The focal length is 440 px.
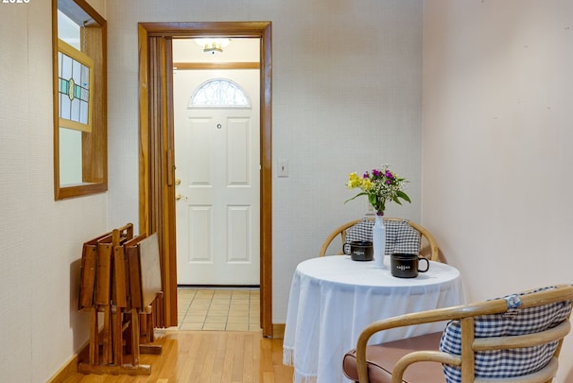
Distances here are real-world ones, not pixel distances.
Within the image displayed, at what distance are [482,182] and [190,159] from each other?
273 cm

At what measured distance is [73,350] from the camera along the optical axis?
2.40 metres

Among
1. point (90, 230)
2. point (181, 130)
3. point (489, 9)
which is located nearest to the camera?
point (489, 9)

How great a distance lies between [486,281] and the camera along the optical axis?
2026 mm

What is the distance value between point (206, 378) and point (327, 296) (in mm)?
1049

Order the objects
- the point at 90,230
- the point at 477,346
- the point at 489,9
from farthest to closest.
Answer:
the point at 90,230 > the point at 489,9 > the point at 477,346

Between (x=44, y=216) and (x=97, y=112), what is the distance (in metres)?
0.92

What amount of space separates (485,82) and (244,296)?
8.87ft

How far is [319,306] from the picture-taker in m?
1.75

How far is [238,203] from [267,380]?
6.65 ft

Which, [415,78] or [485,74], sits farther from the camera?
[415,78]

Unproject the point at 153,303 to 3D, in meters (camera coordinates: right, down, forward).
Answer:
(-0.89, 0.75, 2.93)

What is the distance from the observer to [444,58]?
2497 mm

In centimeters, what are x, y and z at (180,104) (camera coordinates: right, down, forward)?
(-98, -80, 404)

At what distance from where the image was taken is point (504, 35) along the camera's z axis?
72.9 inches

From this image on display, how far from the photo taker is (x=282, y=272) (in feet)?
9.54

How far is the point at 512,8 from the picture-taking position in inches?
70.1

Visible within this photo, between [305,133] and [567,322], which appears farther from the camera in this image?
[305,133]

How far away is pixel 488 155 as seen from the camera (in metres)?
2.00

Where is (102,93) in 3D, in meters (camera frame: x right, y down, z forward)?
(-1.16, -0.62, 2.76)

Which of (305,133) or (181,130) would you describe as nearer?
(305,133)

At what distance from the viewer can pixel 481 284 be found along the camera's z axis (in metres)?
2.07

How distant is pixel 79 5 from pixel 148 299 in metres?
1.67
